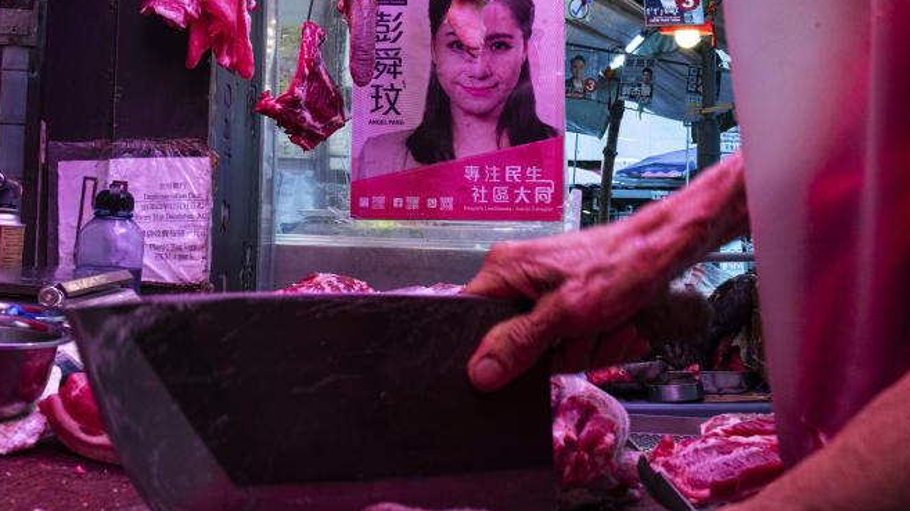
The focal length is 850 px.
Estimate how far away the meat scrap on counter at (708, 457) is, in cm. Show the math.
Edges: (649, 464), (773, 415)
Real size ≈ 28.1 cm
Size in the image = sqrt((773 - 649)^2 + (464 - 415)^2) = 133 px
Depth = focal length * real size / size in the image = 850 * 28.1 / 133 = 179.6 cm
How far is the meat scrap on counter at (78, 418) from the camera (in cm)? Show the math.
Edges: (71, 373), (105, 463)
Real size ≈ 21.7 cm
Size in the image = sqrt((105 - 71)^2 + (463 - 373)^2) = 96 px
Depth = focal length * real size / size in the image = 850 * 21.7 / 96 = 192.1 cm
